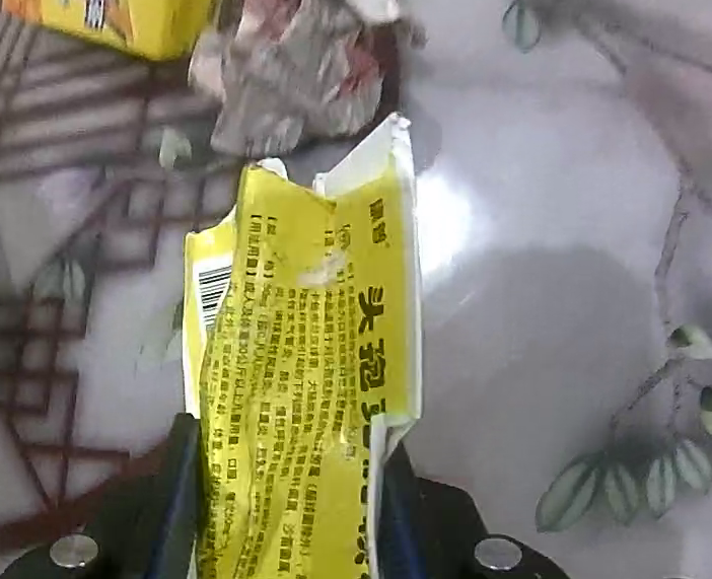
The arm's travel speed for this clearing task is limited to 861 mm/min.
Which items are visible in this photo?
Two yellow packages, crumpled paper, gripper jaws, patterned surface
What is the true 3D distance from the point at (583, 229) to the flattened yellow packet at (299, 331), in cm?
about 12.8 centimetres
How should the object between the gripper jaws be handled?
Grip it lightly to avoid crushing it further
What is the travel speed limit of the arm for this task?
The arm's travel speed is limited to 861 mm/min.
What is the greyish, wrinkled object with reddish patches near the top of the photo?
A crumpled wad of paper
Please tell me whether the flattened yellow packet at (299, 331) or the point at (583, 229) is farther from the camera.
the point at (583, 229)
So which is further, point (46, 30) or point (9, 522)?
point (46, 30)
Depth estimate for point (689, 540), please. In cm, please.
about 16.1 centimetres
